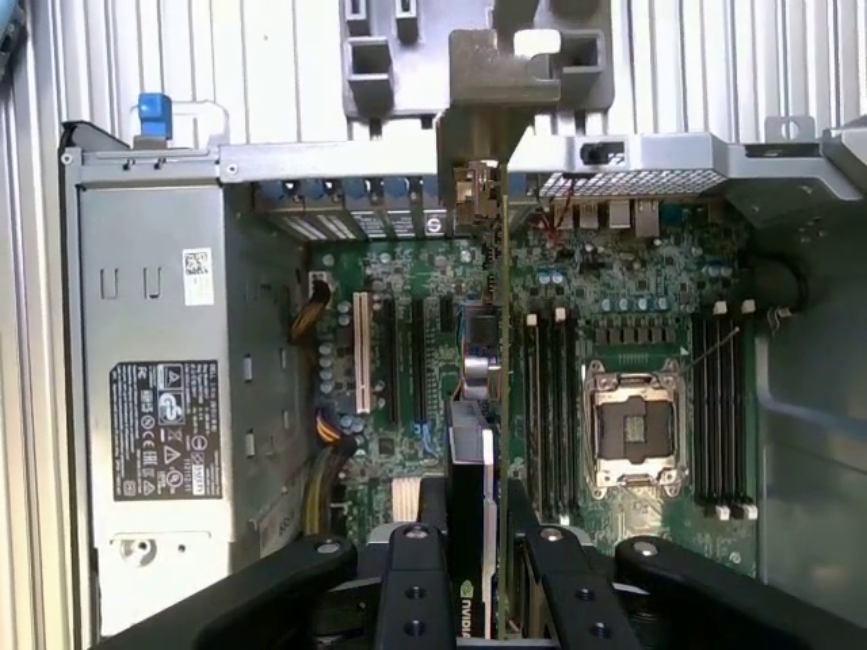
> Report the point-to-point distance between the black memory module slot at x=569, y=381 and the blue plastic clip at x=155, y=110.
Approximately 30.2 cm
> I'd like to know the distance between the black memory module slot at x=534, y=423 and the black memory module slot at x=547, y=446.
Approximately 2.0 cm
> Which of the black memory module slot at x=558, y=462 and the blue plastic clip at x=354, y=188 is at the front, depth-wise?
The blue plastic clip
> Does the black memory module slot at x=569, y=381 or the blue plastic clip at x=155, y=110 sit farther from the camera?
The black memory module slot
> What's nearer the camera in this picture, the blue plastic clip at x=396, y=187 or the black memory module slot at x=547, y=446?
The blue plastic clip
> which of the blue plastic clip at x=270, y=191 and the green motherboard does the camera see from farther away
The green motherboard
